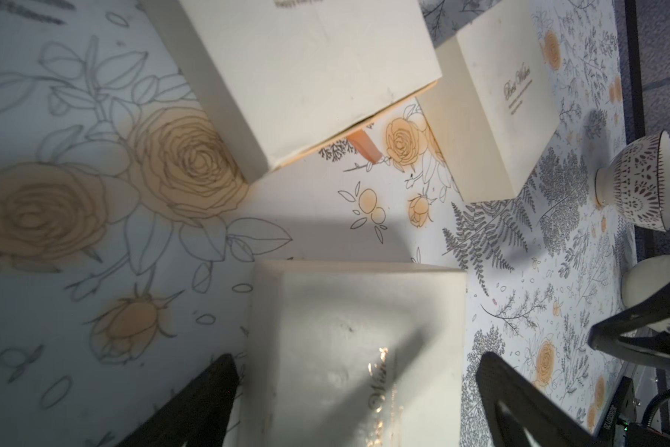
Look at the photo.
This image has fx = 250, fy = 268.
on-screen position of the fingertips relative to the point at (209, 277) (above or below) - Below
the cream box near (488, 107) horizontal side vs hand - Right
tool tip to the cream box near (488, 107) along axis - 3.3 inches
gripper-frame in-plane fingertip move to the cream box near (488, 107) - Right 2.9 inches, then up 3.1 inches
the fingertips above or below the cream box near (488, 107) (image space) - Below
